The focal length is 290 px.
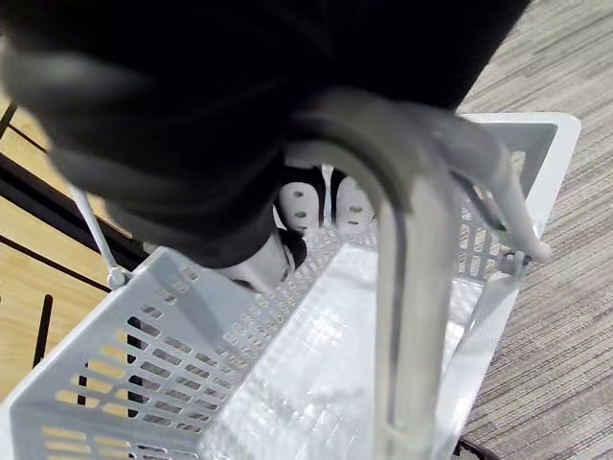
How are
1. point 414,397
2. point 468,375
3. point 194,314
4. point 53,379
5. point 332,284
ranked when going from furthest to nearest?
1. point 332,284
2. point 194,314
3. point 53,379
4. point 468,375
5. point 414,397

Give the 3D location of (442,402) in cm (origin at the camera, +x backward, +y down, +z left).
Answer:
(-14.0, 7.8, -6.9)

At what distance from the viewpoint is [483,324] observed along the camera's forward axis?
16.1 cm

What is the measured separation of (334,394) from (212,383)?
0.446ft

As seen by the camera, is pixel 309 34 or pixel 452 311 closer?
pixel 309 34

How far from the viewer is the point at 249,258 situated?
0.09m

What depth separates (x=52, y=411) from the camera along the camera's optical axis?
0.732 feet

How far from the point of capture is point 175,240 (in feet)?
0.24

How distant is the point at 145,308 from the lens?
0.26m

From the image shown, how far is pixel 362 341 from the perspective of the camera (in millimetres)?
334

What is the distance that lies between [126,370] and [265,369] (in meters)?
0.16

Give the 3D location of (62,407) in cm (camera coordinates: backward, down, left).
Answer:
(-22.8, 13.3, 18.9)

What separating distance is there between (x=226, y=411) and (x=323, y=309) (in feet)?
0.54

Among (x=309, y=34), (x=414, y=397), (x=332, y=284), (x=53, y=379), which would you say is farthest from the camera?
(x=332, y=284)

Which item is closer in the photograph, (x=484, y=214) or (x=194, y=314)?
(x=484, y=214)

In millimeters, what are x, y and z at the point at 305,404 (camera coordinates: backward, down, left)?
(-317, 180, -6)

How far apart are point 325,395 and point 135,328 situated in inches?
8.07

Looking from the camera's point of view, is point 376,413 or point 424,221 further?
point 376,413

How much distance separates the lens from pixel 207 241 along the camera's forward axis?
0.07 metres

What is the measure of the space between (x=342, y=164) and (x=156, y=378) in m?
0.29

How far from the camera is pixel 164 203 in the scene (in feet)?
0.20

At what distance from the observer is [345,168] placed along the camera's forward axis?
0.06 m

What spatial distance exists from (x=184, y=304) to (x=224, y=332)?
0.06m
